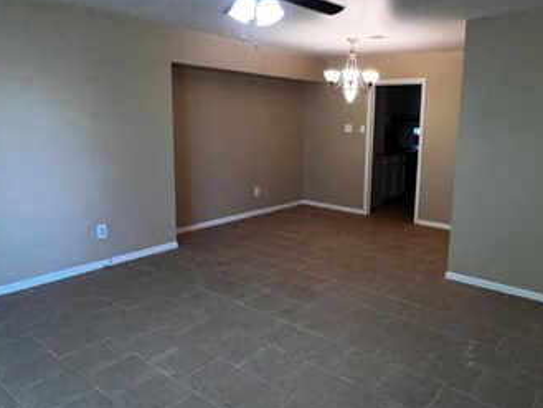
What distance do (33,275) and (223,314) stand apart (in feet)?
5.86

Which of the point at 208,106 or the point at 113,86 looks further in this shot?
the point at 208,106

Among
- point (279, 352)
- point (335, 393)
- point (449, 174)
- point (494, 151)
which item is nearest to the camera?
point (335, 393)

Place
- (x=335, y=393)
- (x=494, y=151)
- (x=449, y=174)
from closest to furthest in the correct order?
(x=335, y=393) → (x=494, y=151) → (x=449, y=174)

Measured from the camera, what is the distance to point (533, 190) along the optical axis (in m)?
3.06

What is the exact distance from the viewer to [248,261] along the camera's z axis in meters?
4.28

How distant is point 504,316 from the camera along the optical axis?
2.95m

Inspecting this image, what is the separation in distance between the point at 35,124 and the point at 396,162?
551 centimetres

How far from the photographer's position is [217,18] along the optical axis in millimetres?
3715

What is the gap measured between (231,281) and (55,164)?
184cm

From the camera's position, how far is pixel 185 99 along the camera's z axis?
5.10 meters

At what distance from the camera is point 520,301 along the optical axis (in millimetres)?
3177

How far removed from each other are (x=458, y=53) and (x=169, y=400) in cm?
493

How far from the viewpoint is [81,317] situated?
3217 mm

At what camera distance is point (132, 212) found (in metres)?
4.33

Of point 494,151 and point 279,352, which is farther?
point 494,151

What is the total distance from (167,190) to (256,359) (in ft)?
8.16

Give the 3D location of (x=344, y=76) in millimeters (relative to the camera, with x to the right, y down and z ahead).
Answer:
(812, -1387, 4184)

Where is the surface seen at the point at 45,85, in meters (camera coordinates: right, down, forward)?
(-1.84, -1.01, 3.57)

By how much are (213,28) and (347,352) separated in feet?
11.1

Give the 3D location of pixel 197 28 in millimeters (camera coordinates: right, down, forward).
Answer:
(-746, -1861, 4250)

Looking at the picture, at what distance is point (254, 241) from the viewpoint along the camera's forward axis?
194 inches

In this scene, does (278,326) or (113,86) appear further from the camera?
(113,86)
